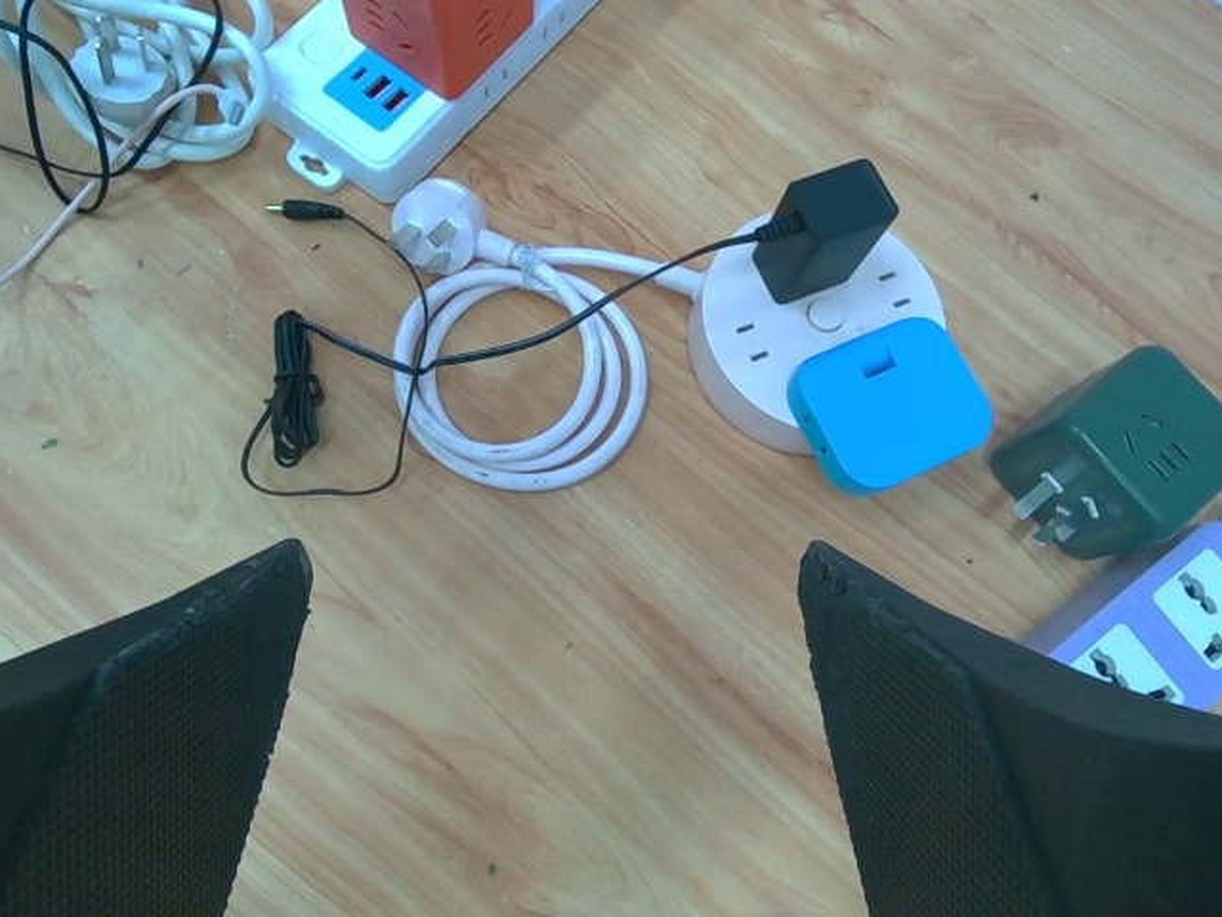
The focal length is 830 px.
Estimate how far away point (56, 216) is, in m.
0.349
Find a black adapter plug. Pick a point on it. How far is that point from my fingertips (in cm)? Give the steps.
Where the fingertips would meet: pixel (551, 562), depth ≈ 14.9 cm
Black adapter plug: pixel (842, 201), depth ≈ 28.7 cm
Ahead = object depth - fingertip depth = 28.7 - 14.9 = 13.8 cm
Right of the fingertips ≈ 9.7 cm
Down from the fingertips ≈ -10.8 cm
Straight-line distance = sqrt(ahead^2 + right^2 + down^2) = sqrt(13.8^2 + 9.7^2 + (-10.8)^2) = 20.0 cm
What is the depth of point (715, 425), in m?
0.343
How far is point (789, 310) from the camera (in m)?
0.328
